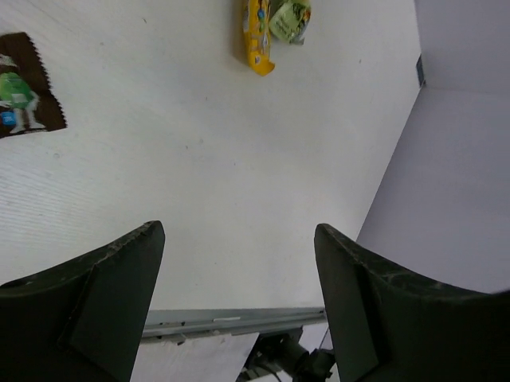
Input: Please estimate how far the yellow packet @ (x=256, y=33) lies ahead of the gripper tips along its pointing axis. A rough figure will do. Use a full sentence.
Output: Along the gripper's pointing direction, the yellow packet @ (x=256, y=33) lies ahead of the fingertips by 24cm.
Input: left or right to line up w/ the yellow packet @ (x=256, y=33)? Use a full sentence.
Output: Relative to the end effector, the yellow packet @ (x=256, y=33) falls on the right.
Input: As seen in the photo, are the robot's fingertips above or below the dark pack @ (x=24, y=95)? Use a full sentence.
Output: In the photo, the robot's fingertips are below the dark pack @ (x=24, y=95).
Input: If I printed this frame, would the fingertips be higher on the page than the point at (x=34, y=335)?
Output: Yes.
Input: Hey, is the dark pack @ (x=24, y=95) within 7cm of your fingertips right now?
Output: no
